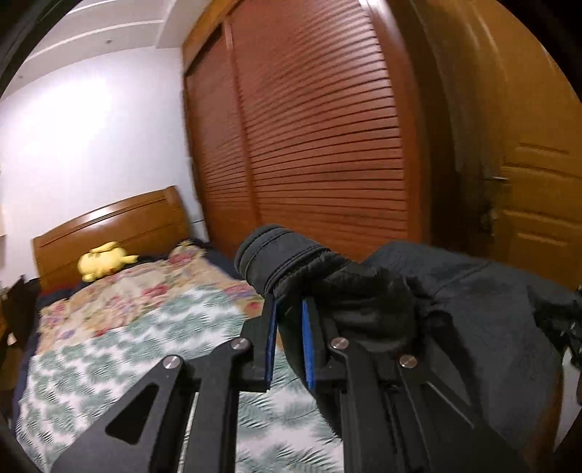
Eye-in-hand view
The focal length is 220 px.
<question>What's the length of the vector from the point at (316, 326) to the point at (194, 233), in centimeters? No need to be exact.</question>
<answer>199 cm</answer>
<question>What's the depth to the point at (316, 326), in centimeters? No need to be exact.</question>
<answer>9 cm</answer>
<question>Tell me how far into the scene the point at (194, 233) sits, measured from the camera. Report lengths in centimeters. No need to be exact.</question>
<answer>188 cm</answer>
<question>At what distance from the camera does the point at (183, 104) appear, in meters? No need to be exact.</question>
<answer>1.29 m</answer>
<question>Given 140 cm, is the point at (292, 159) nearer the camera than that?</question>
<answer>Yes</answer>
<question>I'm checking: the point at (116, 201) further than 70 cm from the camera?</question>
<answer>Yes</answer>
